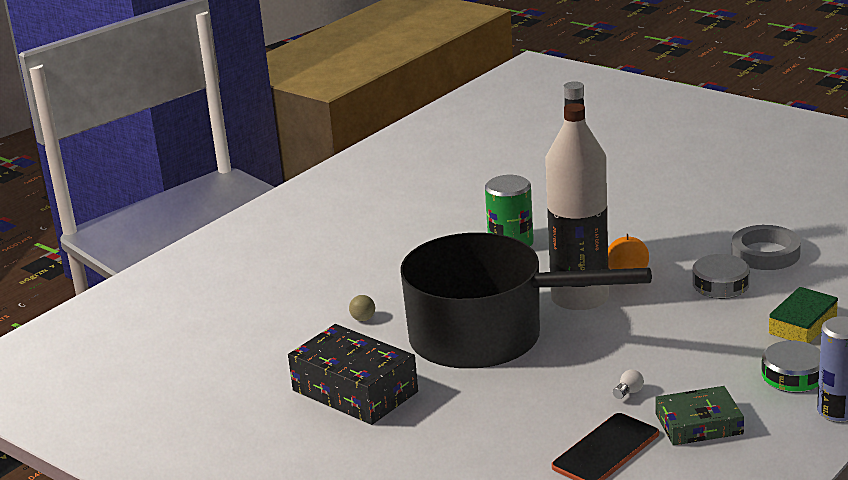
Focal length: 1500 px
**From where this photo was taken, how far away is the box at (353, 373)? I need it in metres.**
~2.03 meters.

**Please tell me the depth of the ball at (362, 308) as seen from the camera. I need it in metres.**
~2.25 meters.

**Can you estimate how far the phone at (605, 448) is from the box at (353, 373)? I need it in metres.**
~0.35 meters.

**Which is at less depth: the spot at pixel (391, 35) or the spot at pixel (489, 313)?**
The spot at pixel (489, 313).

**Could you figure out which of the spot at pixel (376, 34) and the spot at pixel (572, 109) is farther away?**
The spot at pixel (376, 34).

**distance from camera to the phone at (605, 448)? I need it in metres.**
~1.93 meters.

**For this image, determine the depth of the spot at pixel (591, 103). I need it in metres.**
~2.94 meters.

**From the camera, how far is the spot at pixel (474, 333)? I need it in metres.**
~2.10 meters.

